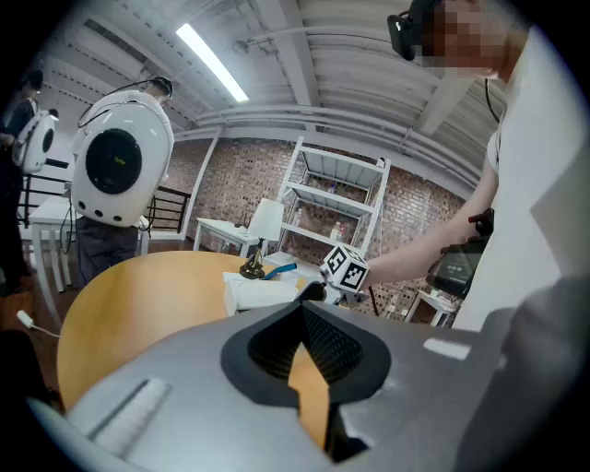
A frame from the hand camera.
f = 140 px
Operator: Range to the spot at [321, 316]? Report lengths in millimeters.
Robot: The camera is 83 millimeters from the spot at [321, 316].
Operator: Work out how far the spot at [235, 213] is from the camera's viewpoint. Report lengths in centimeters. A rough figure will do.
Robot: Roughly 238 centimeters.
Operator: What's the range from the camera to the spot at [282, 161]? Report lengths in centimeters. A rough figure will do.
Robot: 220 centimeters, roughly.
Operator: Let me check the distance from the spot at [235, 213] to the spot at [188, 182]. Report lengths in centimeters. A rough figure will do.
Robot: ~186 centimeters
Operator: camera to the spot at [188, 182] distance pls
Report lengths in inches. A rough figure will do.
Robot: 111 inches from the camera.
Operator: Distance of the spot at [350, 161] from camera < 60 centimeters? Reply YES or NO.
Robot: NO
